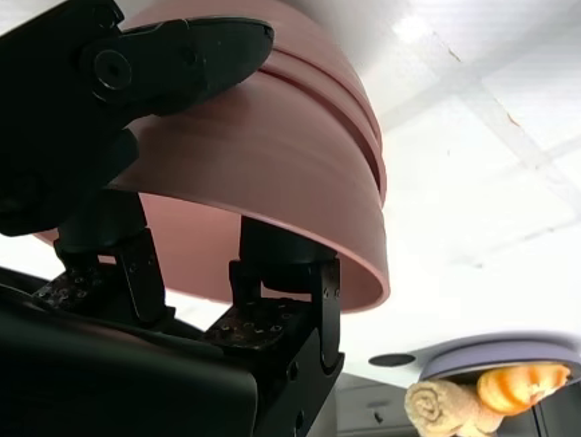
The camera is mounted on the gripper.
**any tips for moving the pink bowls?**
keep them nested, grip the rim firmly

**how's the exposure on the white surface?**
overexposed in places

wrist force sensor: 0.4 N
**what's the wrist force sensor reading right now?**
The wrist force sensor reads 0.4 N.

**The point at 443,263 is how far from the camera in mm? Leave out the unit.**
427

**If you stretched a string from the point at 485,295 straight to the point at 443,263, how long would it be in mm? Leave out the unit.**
80

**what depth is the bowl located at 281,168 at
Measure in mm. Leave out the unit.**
122

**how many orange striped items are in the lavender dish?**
There's one orange striped item in it.

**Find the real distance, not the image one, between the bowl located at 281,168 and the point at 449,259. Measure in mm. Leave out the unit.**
327

